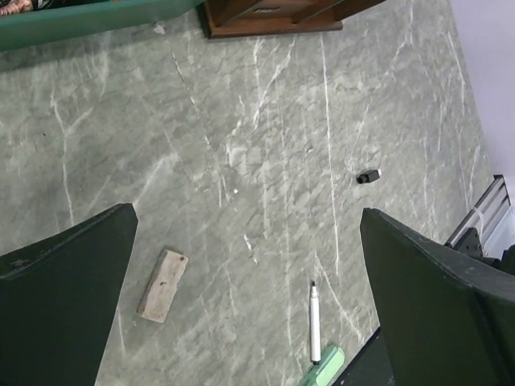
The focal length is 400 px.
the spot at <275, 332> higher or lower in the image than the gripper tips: lower
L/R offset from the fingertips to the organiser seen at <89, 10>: left by 3.7 inches
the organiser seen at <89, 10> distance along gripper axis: 4.9 inches
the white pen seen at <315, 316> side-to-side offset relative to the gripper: right by 2.4 inches
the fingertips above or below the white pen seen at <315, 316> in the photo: above
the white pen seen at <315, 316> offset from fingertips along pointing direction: 2.6 inches
